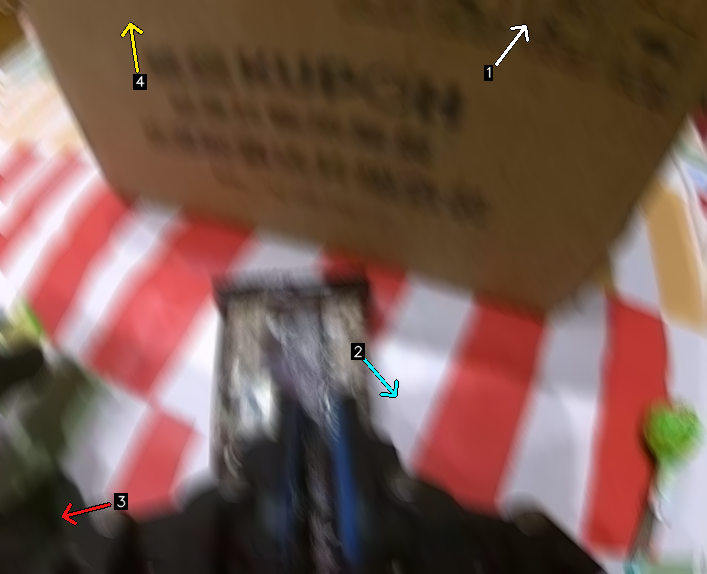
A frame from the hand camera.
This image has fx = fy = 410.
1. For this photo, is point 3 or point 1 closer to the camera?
point 1
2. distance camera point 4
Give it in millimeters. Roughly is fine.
97
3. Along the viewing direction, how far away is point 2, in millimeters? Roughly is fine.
148
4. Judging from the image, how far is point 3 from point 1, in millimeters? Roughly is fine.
210
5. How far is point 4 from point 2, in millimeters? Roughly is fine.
159
